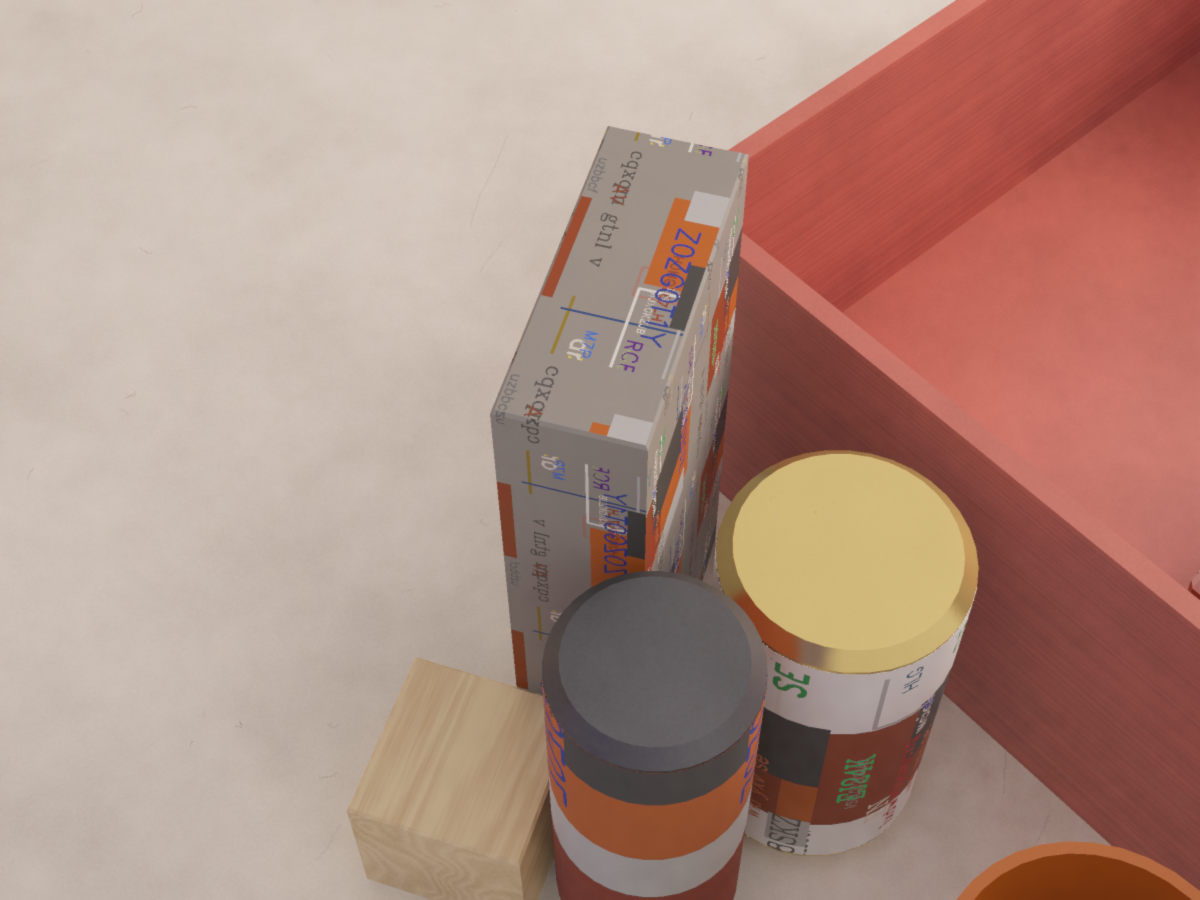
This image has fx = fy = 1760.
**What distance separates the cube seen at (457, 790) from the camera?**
482 mm.

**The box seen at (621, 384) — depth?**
398 mm.

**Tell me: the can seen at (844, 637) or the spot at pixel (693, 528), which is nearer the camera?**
The can seen at (844, 637).

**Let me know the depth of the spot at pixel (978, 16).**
566 mm.

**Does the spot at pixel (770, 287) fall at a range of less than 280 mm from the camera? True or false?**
False.

